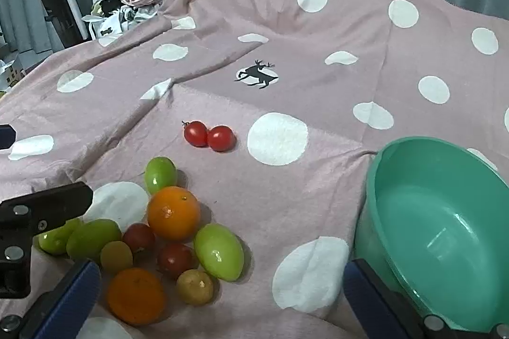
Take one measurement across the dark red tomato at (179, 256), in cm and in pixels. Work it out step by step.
Actual size: about 2.9 cm
Opposite edges: (159, 268), (191, 249)
Size in pixels = sqrt((191 - 159)^2 + (268 - 249)^2) = 37 px
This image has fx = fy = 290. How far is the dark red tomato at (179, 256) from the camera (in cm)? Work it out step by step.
Distance from the camera = focal length * actual size / size in pixels = 290 * 2.9 / 37 = 22.7 cm
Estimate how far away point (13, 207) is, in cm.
9.5
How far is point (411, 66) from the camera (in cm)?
45.9
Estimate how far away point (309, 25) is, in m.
0.548
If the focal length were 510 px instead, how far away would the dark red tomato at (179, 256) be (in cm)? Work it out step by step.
Distance from the camera = focal length * actual size / size in pixels = 510 * 2.9 / 37 = 40.0 cm
